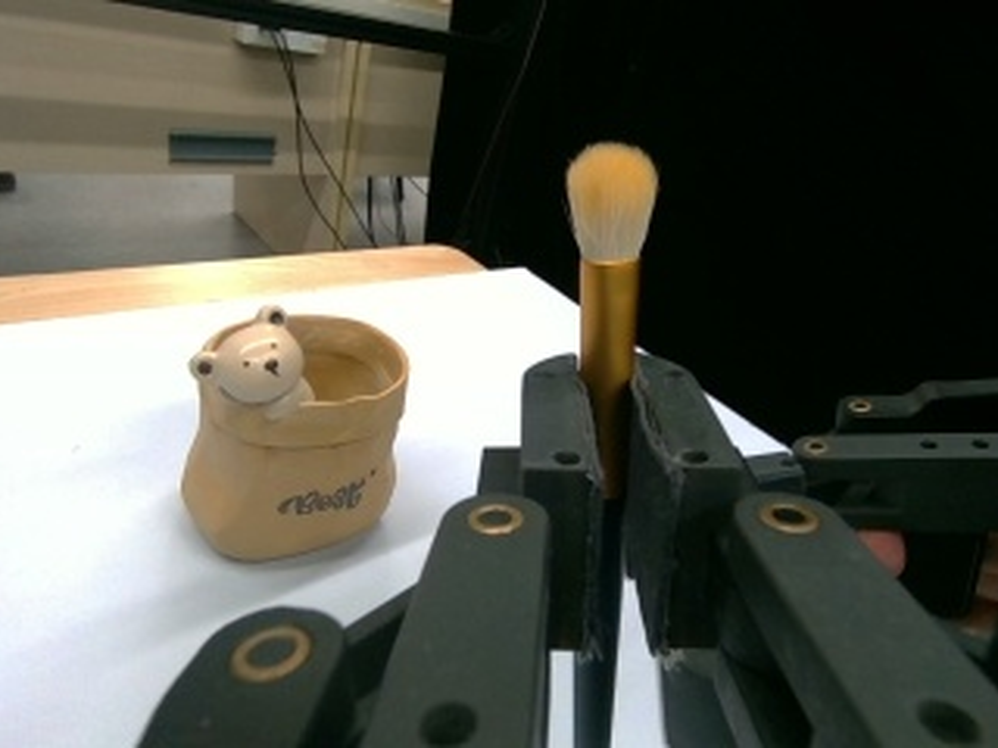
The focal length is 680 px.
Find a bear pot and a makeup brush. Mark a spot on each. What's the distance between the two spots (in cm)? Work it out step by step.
Bear pot: pixel (291, 453), depth ≈ 24.5 cm
Makeup brush: pixel (609, 294), depth ≈ 10.0 cm
Offset in the image plane ≈ 10.7 cm
Depth offset = 24.5 - 10.0 = 14.5 cm
Straight-line distance = sqrt(offset in the image plane^2 + depth offset^2) = sqrt(10.7^2 + 14.5^2) = 18.0 cm
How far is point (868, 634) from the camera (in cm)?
5.5
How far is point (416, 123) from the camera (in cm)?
157.9
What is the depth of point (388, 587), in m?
0.28
